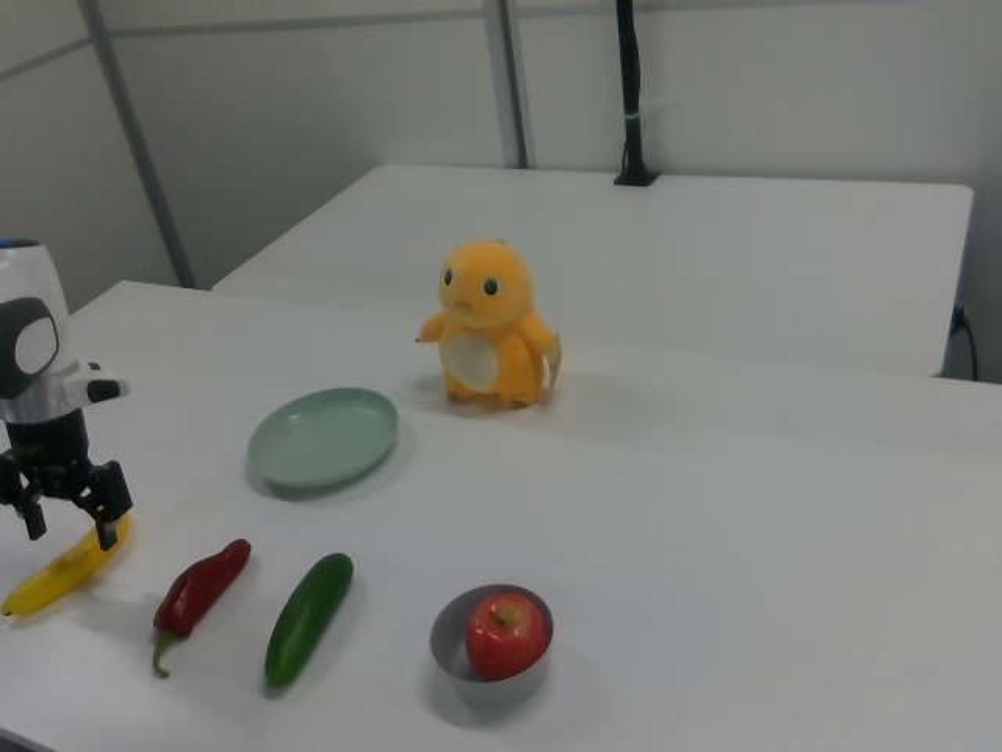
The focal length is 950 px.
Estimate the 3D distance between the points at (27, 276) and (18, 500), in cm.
29.0
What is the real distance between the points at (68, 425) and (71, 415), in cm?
1.4
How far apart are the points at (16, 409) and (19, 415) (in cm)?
0.7
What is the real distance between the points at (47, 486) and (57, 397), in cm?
12.5
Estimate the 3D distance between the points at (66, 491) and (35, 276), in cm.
24.2
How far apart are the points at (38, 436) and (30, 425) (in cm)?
2.3
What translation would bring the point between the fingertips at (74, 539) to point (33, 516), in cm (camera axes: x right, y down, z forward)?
-4.4, -2.7, -0.5
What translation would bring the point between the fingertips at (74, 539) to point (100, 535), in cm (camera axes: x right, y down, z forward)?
4.2, -1.0, -2.9
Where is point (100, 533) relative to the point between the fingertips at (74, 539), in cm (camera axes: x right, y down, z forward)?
4.3, -1.2, -3.0
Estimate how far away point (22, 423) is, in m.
0.994
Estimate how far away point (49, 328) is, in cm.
91.1
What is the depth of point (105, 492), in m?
1.014
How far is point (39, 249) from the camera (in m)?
0.930
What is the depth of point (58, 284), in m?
0.956
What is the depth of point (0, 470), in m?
1.039
